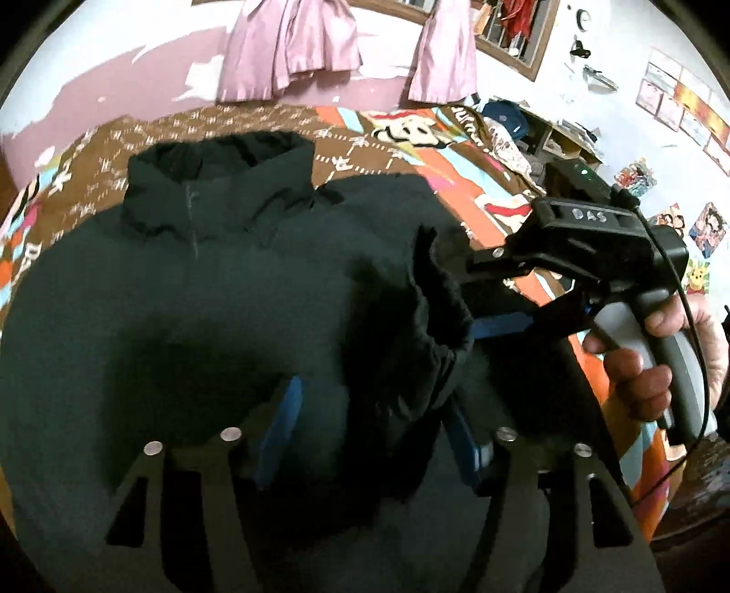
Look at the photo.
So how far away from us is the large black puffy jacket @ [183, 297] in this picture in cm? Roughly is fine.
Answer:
Approximately 18cm.
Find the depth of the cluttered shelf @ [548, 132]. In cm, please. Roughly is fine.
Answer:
Depth: 91cm.
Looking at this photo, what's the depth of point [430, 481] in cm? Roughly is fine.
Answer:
It's 14cm away.
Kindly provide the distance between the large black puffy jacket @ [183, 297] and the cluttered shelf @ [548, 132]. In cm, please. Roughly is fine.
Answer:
roughly 146cm
